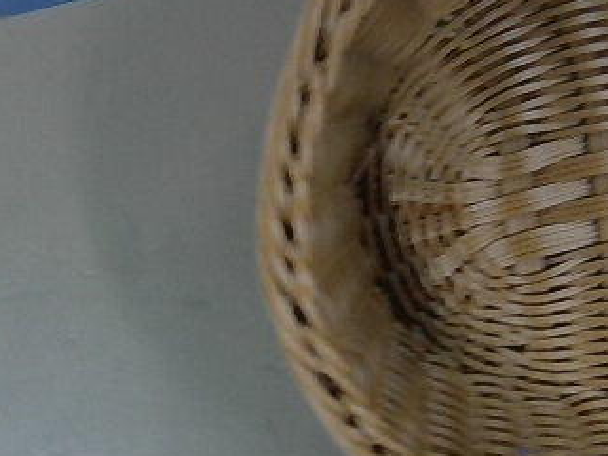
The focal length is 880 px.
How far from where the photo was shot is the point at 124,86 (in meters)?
0.332

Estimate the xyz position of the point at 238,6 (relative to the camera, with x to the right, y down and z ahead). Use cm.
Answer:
(-2.4, -8.1, 33.1)

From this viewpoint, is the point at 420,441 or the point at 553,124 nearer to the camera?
the point at 420,441

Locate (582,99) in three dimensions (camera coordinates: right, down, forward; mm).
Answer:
(103, -47, 325)

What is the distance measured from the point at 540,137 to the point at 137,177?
5.91 inches

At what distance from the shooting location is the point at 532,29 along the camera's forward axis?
0.325 meters

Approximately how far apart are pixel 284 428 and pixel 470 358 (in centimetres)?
7.7

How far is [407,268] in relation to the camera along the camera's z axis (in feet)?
1.071

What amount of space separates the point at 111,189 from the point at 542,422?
0.596 feet

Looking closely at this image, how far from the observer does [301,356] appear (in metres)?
0.268

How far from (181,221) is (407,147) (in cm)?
8.9

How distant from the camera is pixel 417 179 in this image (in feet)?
1.063

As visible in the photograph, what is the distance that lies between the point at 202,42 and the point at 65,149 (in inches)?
2.51

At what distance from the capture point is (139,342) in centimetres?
33.8

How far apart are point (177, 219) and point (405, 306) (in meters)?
0.091

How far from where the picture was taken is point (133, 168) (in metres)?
0.334

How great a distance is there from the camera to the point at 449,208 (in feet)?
1.066

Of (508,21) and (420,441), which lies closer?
(420,441)

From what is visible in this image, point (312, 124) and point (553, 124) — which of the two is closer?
point (312, 124)

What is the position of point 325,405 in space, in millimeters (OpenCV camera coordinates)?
(7, 55, 270)

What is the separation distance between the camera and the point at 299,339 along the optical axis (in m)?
0.267
